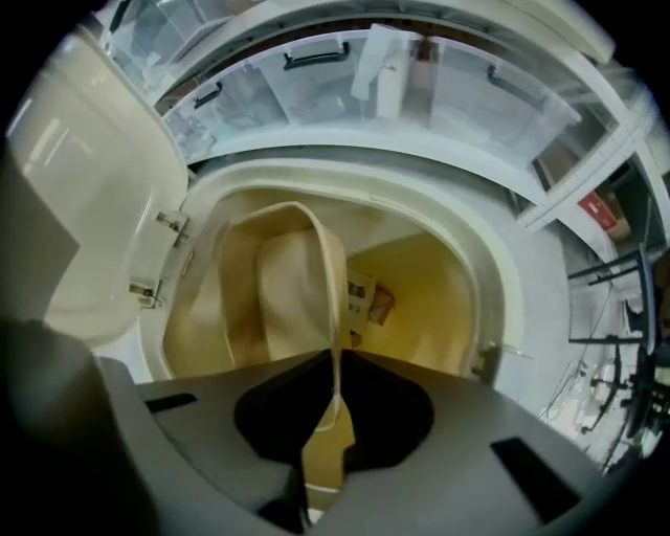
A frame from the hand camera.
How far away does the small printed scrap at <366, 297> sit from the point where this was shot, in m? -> 0.329m.
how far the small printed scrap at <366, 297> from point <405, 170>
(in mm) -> 545mm.
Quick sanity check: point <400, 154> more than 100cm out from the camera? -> No.
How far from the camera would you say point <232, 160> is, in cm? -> 59.6cm.
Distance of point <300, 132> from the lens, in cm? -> 43.7cm.
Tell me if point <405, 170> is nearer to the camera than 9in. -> No.
